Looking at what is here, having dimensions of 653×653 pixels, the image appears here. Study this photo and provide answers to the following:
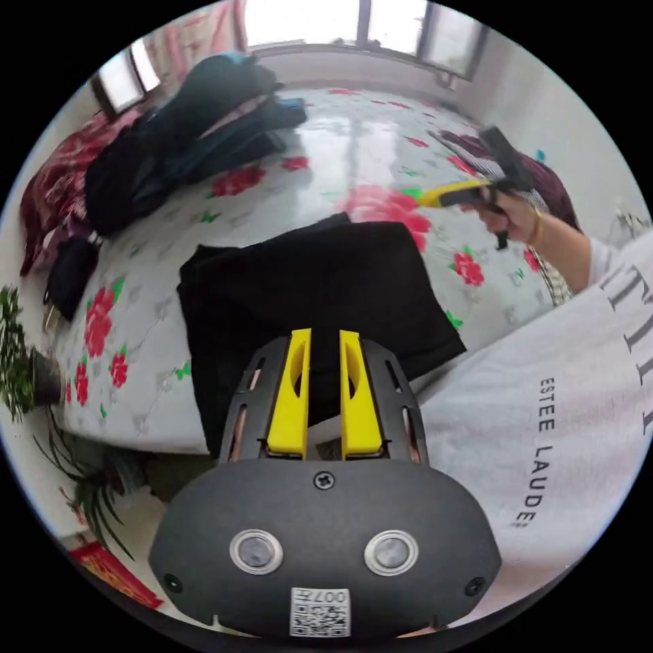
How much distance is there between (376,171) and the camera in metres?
0.379

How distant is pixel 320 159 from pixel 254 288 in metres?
0.421

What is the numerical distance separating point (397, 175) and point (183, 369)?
0.644 m

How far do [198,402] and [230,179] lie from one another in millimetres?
528

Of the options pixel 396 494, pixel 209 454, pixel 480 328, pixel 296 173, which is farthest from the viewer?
pixel 296 173

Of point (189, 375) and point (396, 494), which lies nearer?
point (396, 494)

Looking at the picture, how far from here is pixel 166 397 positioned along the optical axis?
9.89 inches

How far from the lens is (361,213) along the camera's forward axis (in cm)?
34.0

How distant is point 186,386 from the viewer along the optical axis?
0.259 m

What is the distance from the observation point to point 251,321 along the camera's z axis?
10.39 inches

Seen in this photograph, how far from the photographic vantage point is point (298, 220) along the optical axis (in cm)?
33.4

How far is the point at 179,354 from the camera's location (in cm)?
27.2

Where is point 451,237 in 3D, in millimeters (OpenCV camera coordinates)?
(269, -205, 338)

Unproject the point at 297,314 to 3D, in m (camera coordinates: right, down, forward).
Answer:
(-0.044, -0.024, 0.270)

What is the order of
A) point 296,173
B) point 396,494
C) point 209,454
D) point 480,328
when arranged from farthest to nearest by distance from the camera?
point 296,173
point 480,328
point 209,454
point 396,494

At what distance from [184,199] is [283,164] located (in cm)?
28.6

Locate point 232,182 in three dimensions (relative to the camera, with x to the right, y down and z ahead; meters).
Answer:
(-0.244, -0.380, 0.365)

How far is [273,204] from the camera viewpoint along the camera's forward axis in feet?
1.132

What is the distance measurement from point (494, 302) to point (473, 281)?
68 mm

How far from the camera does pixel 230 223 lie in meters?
0.334

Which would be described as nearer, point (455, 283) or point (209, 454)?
point (209, 454)

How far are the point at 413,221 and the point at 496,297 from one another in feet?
0.798
